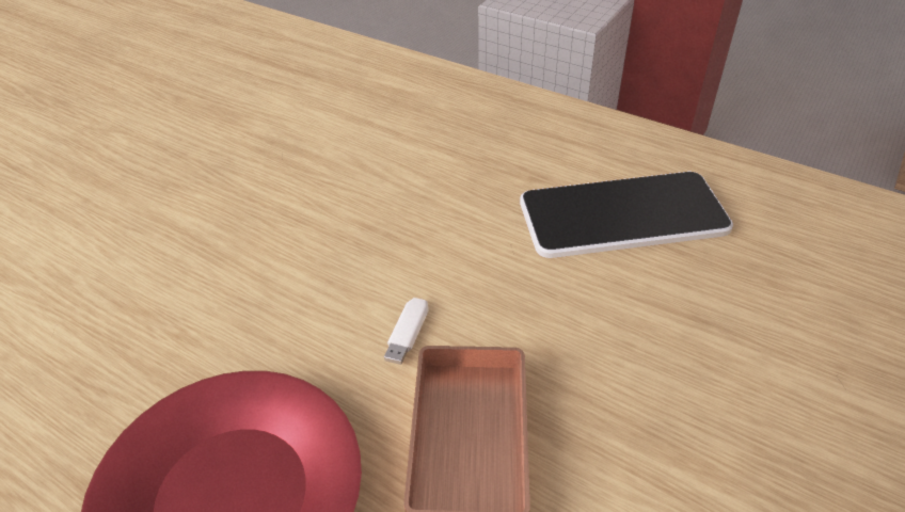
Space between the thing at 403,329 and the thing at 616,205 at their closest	9.5 cm
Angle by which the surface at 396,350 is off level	1 deg
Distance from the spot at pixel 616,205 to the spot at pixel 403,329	20.0 cm
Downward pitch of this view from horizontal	45 deg
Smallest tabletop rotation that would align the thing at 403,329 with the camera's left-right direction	72 deg
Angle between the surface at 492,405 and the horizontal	0 deg
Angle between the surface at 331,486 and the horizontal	23 deg
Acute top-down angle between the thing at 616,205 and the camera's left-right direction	8 deg
